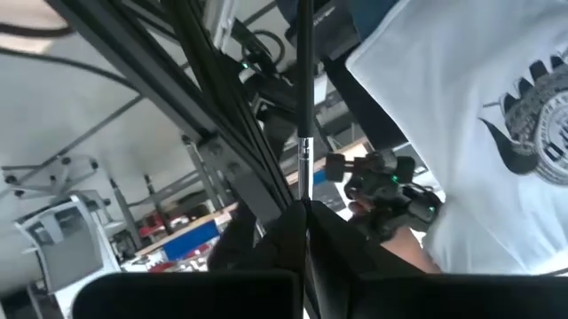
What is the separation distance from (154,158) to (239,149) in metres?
3.526

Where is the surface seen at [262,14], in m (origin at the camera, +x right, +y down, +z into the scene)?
(-0.142, -0.891, 1.724)

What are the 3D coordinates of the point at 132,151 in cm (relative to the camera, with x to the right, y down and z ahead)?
(-155.2, -11.4, 289.9)

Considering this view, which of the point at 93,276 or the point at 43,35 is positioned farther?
the point at 93,276

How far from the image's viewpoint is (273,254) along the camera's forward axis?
0.064 meters

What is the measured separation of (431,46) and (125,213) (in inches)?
149.97

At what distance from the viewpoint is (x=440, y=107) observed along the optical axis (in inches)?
23.68

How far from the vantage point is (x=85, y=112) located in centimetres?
196.4

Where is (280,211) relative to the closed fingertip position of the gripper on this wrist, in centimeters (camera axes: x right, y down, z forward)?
(-1.4, 1.7, 9.9)

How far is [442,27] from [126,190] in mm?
4302

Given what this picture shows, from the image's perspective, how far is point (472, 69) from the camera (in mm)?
567

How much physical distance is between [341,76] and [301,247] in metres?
1.254

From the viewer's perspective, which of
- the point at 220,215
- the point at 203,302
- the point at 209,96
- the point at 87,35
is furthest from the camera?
the point at 220,215

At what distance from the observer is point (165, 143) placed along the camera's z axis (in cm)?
312.4

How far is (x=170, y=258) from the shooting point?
10.579 ft

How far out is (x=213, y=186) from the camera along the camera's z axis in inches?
130.60

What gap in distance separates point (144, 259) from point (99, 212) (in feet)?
3.335

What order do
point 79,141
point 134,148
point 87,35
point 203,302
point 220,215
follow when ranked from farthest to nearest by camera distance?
point 220,215 > point 134,148 > point 79,141 > point 87,35 > point 203,302

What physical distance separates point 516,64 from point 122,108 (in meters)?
2.288

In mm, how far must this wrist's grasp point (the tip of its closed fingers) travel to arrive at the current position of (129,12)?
133

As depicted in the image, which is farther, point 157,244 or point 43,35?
point 157,244

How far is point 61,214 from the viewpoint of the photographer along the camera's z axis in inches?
95.57

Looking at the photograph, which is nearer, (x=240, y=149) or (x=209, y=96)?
(x=240, y=149)

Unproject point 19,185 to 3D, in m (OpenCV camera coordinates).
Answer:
(-2.263, 0.198, 2.413)

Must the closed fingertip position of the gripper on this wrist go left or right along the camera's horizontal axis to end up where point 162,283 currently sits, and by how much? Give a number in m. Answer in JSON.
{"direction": "left", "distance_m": 0.025}

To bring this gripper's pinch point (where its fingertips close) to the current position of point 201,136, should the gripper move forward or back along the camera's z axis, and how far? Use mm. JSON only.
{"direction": "forward", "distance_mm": 68}

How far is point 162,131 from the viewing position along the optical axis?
281.1cm
